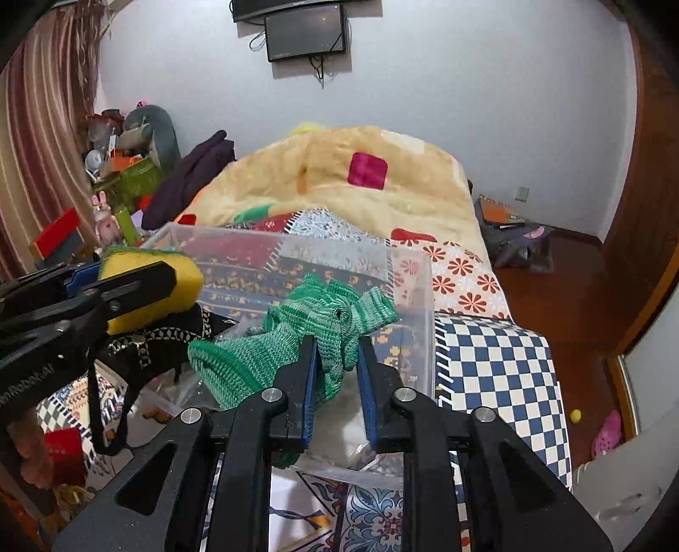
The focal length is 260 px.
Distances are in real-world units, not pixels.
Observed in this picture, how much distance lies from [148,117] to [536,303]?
7.880 feet

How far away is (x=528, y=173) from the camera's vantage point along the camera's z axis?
1114 mm

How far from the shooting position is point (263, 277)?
241mm

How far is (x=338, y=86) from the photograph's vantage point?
1.056 meters

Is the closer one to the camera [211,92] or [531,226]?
[531,226]

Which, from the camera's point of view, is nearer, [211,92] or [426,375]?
[426,375]

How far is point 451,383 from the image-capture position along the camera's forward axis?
184 mm

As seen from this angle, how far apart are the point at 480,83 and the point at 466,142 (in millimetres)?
351

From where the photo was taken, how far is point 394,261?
0.649 feet

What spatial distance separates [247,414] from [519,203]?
5.741 ft

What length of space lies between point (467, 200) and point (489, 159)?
0.934m

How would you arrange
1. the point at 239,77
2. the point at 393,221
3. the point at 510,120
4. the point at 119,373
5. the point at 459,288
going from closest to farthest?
1. the point at 119,373
2. the point at 459,288
3. the point at 393,221
4. the point at 510,120
5. the point at 239,77

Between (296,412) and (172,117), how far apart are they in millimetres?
1904

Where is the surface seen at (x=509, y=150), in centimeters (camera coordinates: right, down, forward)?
(97.9, -72.0, 106.7)

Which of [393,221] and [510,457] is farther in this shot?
[393,221]

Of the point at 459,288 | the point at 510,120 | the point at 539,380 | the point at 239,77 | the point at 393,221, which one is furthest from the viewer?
the point at 239,77

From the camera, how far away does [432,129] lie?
3.680 ft

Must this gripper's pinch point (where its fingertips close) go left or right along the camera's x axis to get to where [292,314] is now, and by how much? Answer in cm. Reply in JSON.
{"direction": "left", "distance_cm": 2.1}

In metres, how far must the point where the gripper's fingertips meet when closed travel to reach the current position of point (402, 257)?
0.100

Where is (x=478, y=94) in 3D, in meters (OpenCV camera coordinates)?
(0.736, -0.944, 0.913)

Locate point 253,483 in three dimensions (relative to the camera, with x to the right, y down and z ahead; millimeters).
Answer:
(-18, 46, 45)

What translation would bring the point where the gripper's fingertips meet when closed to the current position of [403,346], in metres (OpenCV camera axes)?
(0.057, 0.016, 0.073)

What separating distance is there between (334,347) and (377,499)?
0.112 m

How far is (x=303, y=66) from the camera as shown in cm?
99.3

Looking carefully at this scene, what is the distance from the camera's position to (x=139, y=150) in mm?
1207

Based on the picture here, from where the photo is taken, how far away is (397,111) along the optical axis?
1.097m

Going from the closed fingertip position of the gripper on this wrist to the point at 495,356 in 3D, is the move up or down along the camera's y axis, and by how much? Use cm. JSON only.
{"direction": "down", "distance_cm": 3.1}
